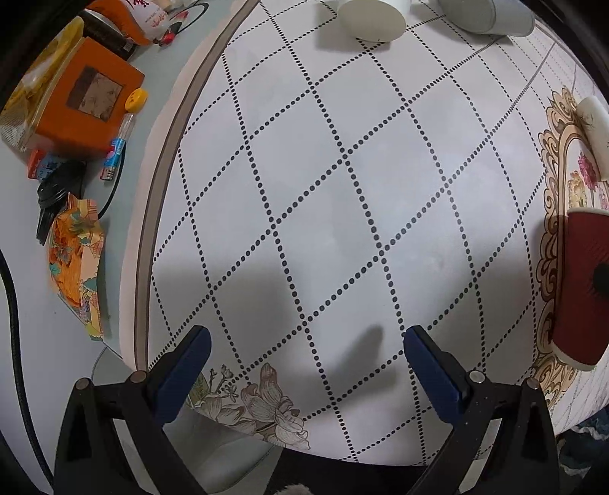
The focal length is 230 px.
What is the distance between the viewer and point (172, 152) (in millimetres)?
158

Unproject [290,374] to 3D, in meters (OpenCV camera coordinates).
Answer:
(-0.011, 0.081, 0.147)

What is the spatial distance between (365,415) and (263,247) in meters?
0.141

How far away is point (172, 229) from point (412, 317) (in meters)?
0.182

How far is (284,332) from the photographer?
0.146 m

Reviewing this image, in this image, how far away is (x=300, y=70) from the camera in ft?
0.453

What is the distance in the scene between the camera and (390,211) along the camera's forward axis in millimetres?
133

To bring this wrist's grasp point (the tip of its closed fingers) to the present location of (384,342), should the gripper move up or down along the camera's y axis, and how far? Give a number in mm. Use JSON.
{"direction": "down", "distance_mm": 19}

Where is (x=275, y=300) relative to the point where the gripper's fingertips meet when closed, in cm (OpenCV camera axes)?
(-1.9, -0.7, 1.6)

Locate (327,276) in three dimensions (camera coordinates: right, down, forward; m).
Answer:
(0.013, 0.011, 0.141)

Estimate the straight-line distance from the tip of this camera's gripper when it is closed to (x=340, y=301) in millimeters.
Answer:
25

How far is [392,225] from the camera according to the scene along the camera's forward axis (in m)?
0.133

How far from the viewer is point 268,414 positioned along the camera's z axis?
15.1cm

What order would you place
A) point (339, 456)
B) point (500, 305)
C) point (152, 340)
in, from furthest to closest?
point (152, 340) → point (339, 456) → point (500, 305)

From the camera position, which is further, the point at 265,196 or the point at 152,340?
the point at 152,340

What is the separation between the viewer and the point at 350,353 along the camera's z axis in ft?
0.458

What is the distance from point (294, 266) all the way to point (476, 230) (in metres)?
0.123

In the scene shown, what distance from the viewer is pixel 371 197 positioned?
0.442 feet

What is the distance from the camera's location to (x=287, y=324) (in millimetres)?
146

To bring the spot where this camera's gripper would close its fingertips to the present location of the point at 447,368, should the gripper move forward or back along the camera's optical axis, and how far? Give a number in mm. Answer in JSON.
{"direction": "back", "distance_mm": 61}

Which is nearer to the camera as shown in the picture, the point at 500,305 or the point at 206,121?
the point at 500,305

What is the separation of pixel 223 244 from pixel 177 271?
0.156 feet

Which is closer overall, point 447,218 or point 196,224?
point 447,218

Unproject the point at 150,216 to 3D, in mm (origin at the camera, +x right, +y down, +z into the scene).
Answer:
(-131, -35, 164)

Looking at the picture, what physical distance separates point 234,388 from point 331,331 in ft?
0.301

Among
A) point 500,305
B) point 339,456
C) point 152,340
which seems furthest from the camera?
point 152,340

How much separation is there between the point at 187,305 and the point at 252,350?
60 millimetres
